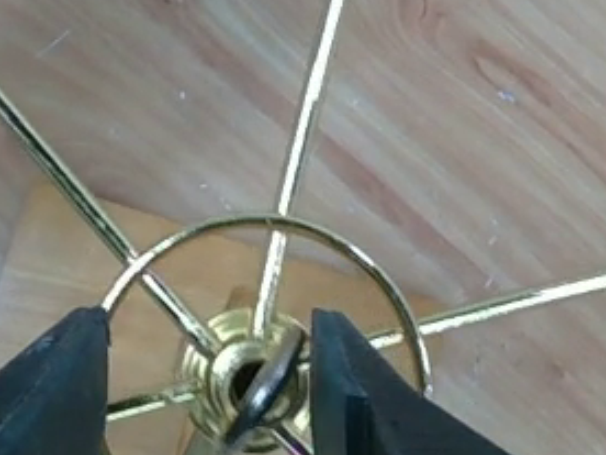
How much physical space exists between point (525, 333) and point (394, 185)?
10.1 cm

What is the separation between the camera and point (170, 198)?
1.553 feet

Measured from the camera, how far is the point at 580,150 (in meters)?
0.505

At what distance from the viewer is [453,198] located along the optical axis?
0.493m

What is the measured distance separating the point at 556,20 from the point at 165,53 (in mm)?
208

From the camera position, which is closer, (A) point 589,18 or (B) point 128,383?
(B) point 128,383

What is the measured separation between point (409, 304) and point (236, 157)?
0.115m

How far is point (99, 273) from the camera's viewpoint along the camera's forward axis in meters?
0.464

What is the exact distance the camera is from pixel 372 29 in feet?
1.628

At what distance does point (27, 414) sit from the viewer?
98mm

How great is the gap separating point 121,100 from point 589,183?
0.809 ft

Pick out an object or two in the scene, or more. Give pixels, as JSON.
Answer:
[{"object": "wine glass rack", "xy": [253, 372]}]

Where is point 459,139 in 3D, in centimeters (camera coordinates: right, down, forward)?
(8.0, -4.6, 49.6)

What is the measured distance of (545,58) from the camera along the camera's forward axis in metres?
0.507

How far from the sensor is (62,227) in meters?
0.464

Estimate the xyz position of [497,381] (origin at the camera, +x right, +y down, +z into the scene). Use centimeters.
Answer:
(9.7, 7.8, 48.7)
